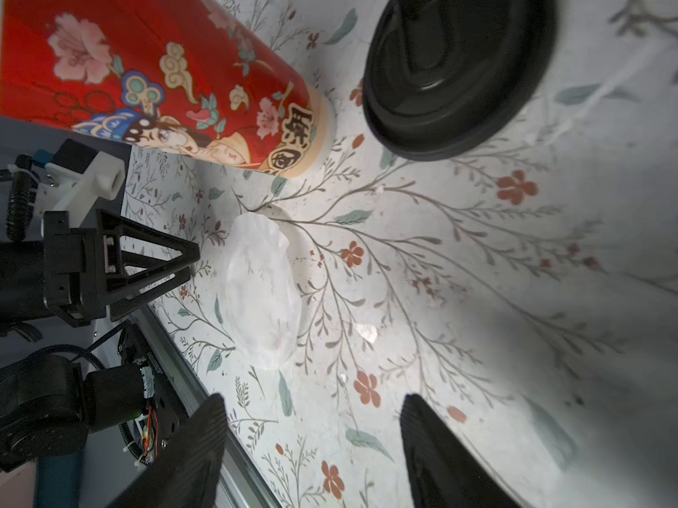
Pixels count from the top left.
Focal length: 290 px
* **closer one (the point at (505, 283), the point at (104, 408)):** the point at (505, 283)
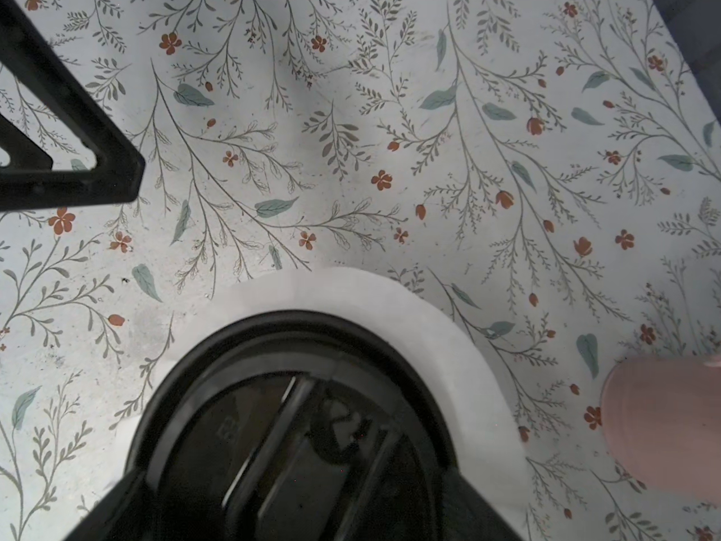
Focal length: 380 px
* **closer one (the point at (494, 174), the point at (169, 140)):** the point at (169, 140)
